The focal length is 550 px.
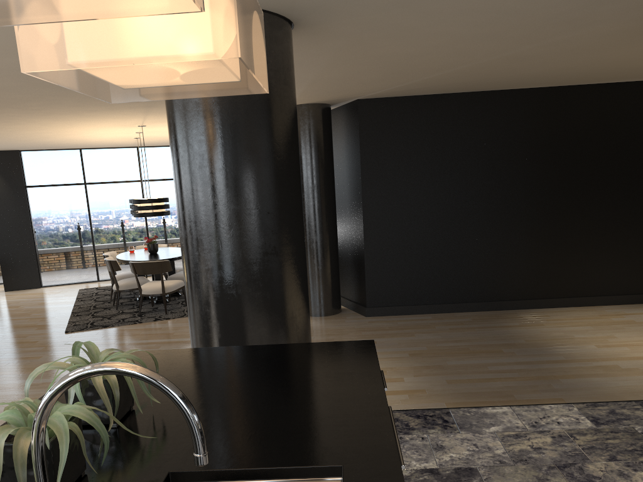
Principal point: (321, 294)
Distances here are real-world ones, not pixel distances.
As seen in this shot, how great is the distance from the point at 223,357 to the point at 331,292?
17.1ft

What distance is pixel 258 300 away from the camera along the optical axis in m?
3.40

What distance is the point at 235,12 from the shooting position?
1.32 meters

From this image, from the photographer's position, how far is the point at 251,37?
1532mm

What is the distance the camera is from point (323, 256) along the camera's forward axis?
7.29 metres

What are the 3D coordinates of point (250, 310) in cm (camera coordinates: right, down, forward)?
(-43, 10, 339)

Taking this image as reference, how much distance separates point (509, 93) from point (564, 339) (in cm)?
304

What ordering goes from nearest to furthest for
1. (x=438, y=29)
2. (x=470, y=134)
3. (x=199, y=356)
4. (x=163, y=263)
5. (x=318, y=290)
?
(x=199, y=356) → (x=438, y=29) → (x=470, y=134) → (x=318, y=290) → (x=163, y=263)

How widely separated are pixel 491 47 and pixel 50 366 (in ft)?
13.7

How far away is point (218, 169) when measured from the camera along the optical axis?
125 inches

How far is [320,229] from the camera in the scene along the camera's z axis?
23.7ft

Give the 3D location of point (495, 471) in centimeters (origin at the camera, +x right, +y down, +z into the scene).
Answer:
(91, 92, 288)

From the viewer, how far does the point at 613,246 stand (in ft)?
23.0

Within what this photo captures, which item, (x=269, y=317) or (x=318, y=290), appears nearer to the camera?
(x=269, y=317)

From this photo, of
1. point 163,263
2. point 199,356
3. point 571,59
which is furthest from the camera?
point 163,263

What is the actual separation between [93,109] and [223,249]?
418 centimetres

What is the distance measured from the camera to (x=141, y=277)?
352 inches

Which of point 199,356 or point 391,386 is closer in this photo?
point 199,356

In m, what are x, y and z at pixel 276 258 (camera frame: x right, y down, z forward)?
(-0.28, -0.22, 3.44)

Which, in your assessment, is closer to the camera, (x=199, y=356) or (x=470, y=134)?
(x=199, y=356)

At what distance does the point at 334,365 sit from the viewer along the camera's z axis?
2060 millimetres

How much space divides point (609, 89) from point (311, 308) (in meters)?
4.52

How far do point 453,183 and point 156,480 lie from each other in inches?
246
